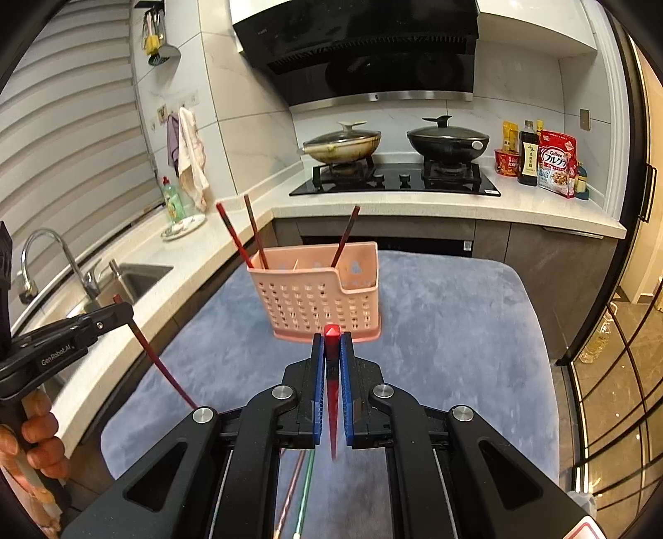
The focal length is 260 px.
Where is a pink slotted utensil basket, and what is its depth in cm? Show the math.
Position in the image: (319, 299)
Edges: (258, 295), (378, 290)
Size in the image = sqrt((378 - 258)^2 + (295 - 290)^2) = 120 px
Physical size: about 18.1 cm
Depth = focal length * physical size / size in the image = 260 * 18.1 / 120 = 39.2 cm
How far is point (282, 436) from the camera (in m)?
0.065
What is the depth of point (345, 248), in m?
0.380
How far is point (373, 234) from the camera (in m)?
0.816
